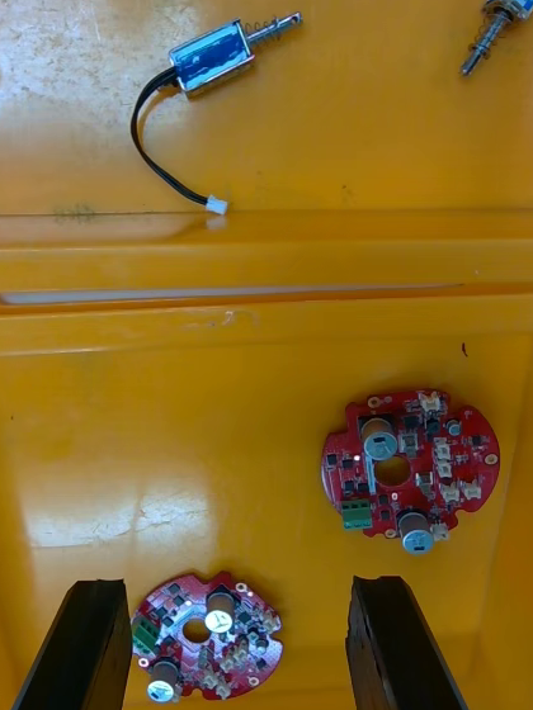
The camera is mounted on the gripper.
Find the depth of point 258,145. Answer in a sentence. Point 258,145 appears at a camera distance of 212 millimeters.
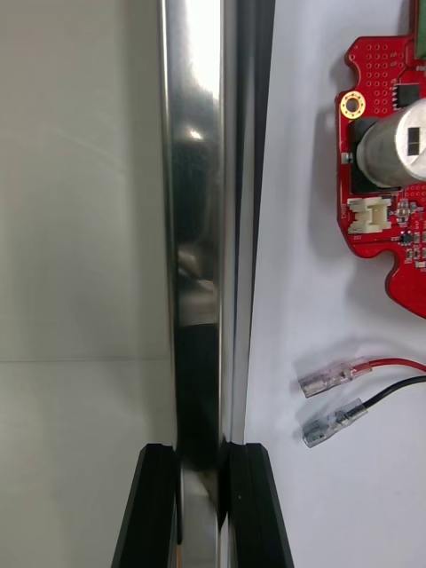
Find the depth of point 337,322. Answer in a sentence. Point 337,322 appears at a camera distance of 119 millimeters.
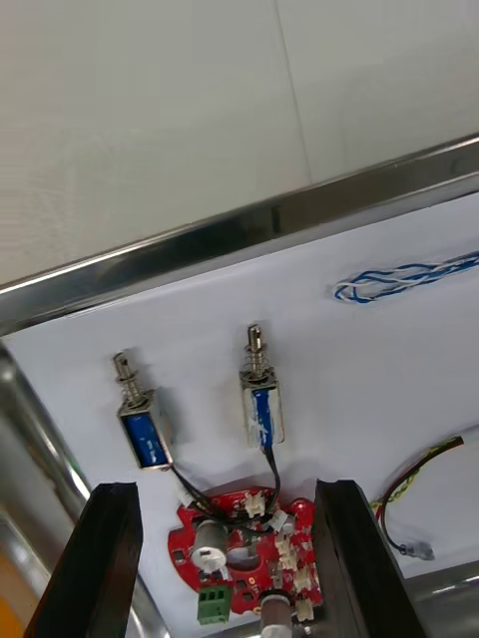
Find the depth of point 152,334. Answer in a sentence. Point 152,334 appears at a camera distance of 158 millimeters.
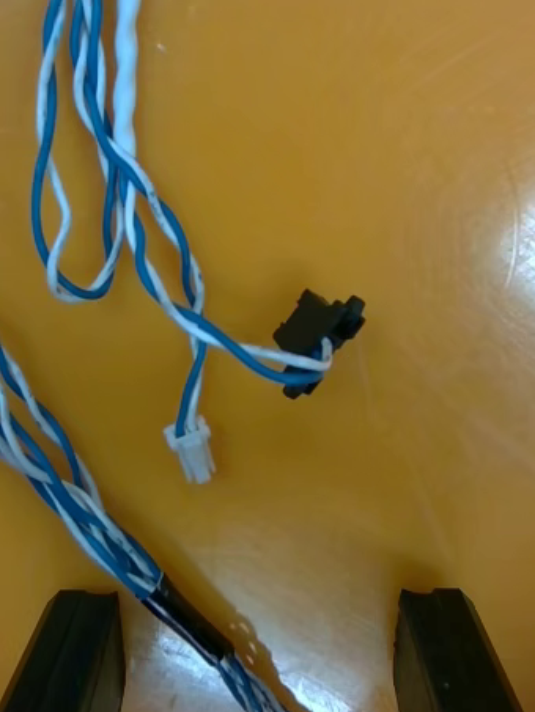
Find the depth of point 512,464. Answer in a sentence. Point 512,464 appears at a camera distance of 100 millimeters.
